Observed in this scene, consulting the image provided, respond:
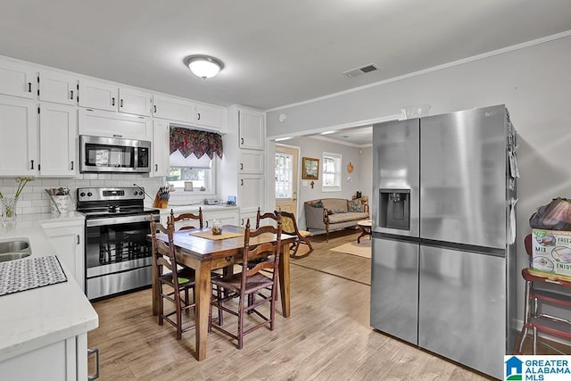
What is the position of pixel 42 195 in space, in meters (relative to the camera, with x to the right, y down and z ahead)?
(-2.71, 0.06, 3.31)

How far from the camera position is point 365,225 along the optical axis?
5.94 metres

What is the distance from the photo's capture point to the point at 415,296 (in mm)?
2291

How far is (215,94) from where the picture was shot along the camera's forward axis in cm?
399

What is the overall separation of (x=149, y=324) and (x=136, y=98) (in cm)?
264

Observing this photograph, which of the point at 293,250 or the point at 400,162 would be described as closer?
the point at 400,162

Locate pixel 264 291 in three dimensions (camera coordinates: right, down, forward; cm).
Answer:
(-25, 118, 347)

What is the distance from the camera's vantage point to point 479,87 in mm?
2750

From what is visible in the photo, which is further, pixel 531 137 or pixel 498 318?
pixel 531 137

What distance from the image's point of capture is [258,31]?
2375 millimetres

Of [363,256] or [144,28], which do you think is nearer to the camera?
[144,28]

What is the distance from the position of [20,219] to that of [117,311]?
1.31 m

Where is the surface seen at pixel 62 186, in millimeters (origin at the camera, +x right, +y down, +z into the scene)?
(-2568, -51, 3420)

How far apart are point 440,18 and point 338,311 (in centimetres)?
266

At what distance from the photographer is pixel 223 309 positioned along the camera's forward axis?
2.43 m

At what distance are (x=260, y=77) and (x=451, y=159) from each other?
2187 mm

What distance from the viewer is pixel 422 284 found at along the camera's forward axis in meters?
2.25

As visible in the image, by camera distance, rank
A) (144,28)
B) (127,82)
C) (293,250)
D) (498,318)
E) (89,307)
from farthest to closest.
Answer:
(293,250)
(127,82)
(144,28)
(498,318)
(89,307)

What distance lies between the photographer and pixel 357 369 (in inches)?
81.2

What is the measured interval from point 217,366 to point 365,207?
682 centimetres

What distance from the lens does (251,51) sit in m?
2.72

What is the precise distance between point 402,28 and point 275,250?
2.04 metres

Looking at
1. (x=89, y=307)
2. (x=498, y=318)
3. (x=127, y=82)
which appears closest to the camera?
(x=89, y=307)
